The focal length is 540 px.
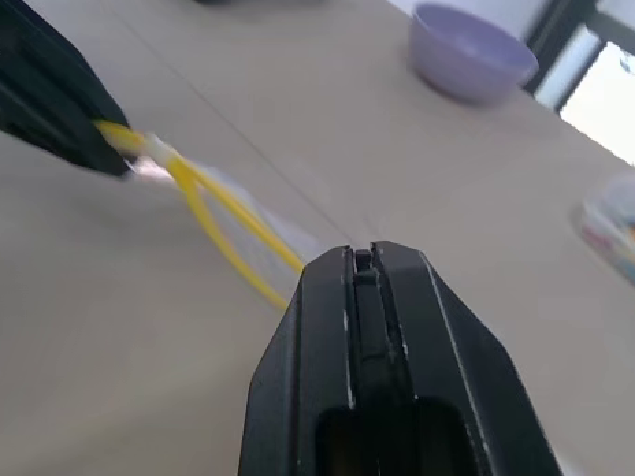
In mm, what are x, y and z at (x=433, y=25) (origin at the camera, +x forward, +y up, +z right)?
(526, 211, 115)

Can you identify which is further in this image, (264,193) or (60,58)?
(264,193)

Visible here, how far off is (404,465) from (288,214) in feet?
0.760

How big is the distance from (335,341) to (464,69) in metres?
0.446

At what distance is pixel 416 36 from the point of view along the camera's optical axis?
483mm

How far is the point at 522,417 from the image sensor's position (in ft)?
0.198

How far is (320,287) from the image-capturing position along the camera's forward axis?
7.8cm

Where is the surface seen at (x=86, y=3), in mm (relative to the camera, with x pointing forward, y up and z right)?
(371, 166, -163)

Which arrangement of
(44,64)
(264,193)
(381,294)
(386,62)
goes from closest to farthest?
(381,294) → (44,64) → (264,193) → (386,62)

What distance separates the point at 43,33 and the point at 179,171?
2.47 inches

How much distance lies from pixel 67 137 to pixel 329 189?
0.172 meters

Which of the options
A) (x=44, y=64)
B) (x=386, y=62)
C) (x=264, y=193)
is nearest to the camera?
(x=44, y=64)

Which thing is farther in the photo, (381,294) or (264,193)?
(264,193)

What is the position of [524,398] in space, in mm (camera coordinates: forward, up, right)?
(62, -18, 24)

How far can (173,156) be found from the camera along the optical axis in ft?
0.636

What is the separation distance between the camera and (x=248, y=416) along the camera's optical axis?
66 millimetres

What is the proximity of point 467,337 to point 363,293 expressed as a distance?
1.6 cm

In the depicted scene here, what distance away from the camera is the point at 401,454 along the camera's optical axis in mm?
63

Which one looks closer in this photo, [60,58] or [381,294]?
[381,294]

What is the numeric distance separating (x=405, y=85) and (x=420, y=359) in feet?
1.457

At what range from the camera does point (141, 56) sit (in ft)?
1.140

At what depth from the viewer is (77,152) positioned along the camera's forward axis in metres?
0.180

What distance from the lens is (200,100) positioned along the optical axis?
337 millimetres
